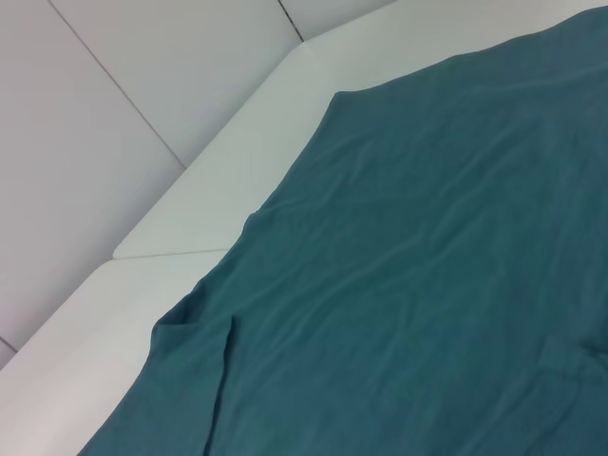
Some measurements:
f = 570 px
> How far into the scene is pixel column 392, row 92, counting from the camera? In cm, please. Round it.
71 cm
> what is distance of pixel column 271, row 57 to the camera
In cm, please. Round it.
113 cm
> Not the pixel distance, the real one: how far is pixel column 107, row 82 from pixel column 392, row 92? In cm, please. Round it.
47 cm
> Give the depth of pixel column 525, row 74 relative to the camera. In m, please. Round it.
0.56 m
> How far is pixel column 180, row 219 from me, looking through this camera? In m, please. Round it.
0.80 m
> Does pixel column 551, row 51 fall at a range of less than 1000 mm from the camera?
yep
